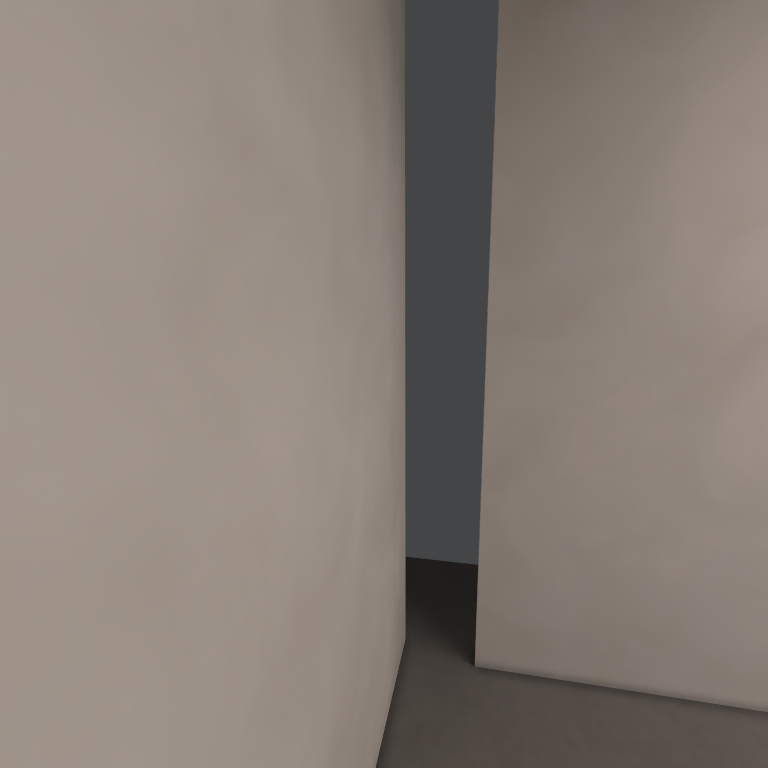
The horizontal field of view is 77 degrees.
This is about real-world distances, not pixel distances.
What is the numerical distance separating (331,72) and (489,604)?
1512 millimetres

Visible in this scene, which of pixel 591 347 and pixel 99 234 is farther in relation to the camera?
pixel 591 347

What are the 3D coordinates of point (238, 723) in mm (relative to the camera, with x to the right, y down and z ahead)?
(-160, 374, 527)

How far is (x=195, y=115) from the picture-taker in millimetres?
412

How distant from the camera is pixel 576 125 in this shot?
121.6cm

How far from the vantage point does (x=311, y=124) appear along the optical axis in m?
0.674

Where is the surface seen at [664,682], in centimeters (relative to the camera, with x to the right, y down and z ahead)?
(87.2, 92.8, 148.7)

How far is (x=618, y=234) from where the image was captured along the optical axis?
1.249m

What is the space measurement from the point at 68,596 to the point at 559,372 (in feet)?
4.175

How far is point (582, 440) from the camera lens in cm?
138.1

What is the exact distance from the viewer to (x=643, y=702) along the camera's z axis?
1.477 m

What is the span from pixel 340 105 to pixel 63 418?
709 millimetres

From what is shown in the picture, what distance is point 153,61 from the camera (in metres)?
0.360

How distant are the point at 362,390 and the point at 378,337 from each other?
182 mm

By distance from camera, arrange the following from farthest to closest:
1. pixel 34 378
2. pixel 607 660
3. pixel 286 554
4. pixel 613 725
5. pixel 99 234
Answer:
pixel 607 660 > pixel 613 725 > pixel 286 554 > pixel 99 234 > pixel 34 378

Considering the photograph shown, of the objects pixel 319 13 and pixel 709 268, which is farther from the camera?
pixel 709 268

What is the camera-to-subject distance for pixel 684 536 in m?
1.379

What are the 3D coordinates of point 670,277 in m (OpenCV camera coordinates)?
(0.745, -0.277, 1.245)

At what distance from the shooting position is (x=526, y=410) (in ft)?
4.583

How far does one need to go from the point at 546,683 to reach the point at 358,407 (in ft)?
4.030

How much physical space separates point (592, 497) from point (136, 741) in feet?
4.326

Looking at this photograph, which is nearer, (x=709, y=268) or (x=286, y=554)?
(x=286, y=554)

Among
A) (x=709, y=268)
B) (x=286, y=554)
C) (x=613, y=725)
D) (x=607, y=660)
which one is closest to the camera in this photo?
(x=286, y=554)
